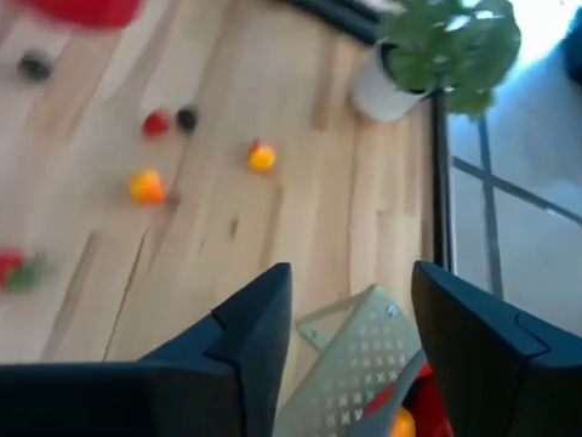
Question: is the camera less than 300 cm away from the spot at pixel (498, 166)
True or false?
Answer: true

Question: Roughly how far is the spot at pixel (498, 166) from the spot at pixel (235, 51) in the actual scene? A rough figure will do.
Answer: 197 cm

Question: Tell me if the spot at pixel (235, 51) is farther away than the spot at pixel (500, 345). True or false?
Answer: true

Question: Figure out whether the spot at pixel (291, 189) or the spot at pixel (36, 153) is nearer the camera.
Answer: the spot at pixel (36, 153)

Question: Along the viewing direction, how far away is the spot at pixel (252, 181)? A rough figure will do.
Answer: 46 cm

